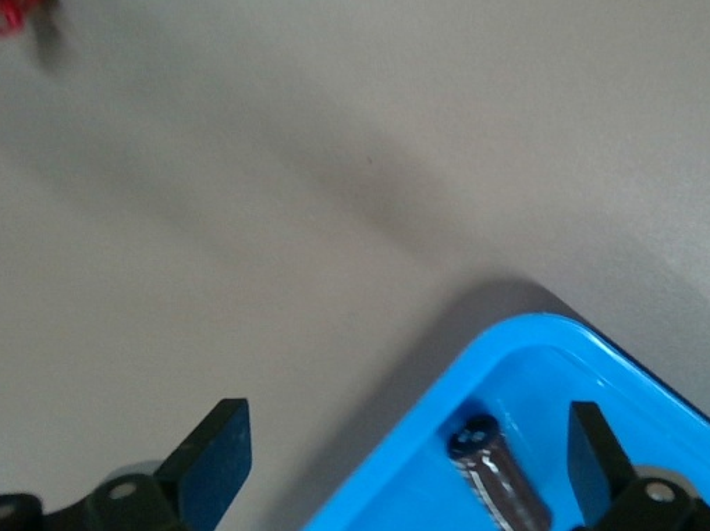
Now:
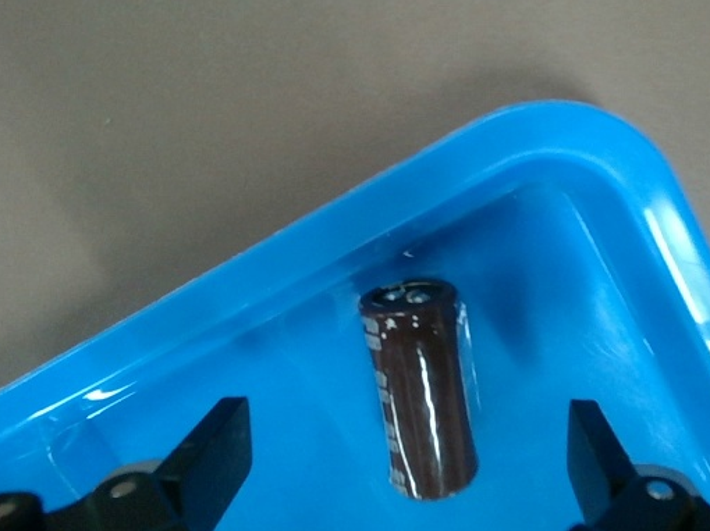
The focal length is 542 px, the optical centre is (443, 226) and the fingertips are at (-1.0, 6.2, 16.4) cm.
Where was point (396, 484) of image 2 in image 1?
out of view
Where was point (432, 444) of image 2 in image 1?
[519, 516]
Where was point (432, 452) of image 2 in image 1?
[521, 521]
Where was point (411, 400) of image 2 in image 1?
[499, 497]
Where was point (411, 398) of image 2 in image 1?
[498, 495]
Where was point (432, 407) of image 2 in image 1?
[511, 497]
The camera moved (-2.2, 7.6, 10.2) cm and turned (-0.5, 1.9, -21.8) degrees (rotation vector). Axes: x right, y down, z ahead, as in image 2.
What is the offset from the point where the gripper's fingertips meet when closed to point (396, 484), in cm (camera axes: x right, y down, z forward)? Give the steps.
Match in image 1: out of view, so can't triangulate
Depth by eye ≈ 16.6 cm
Right of the camera = (x − centre x) × depth / focal length = (396 − 443) × 16.6 / 542 = -1.4 cm
Down from the camera = (y − centre y) × depth / focal length = (484 − 226) × 16.6 / 542 = 7.9 cm
From the fingertips = (right, down, depth) − fingertips = (-1.4, 7.9, 16.6) − (-1.0, 6.2, 16.4) = (-0.4, 1.7, 0.2) cm
Is that point where the fingertips would close? maybe
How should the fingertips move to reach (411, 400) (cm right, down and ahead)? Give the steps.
Match in image 1: (499, 497)
Lens distortion: small
Corrected for the turn = (499, 497) rotated by (0.5, -1.9, 21.8) degrees = (378, 489)
Parallax in y = 489 − 400 = 89 px
Pixels from centre = 489 − 226 = 263 px
Depth = (focal length × move down − pixels from centre × move ahead) / parallax = (542 × 7.6 − 263 × 10.2) / 89 = (4119.2 − 2682.6) / 89 = 1436.6 / 89 = 16.1 cm
Right of the camera = (x − centre x) × depth / focal length = (411 − 443) × 16.1 / 542 = -1.0 cm
Down from the camera = (y − centre y) × depth / focal length = (400 − 226) × 16.1 / 542 = 5.2 cm
From the fingertips = (right, down, depth) − fingertips = (-1.0, 5.2, 16.1) − (-1.0, 6.2, 16.4) = (0.0, -1.0, -0.3) cm
Is that point where the fingertips would close? maybe
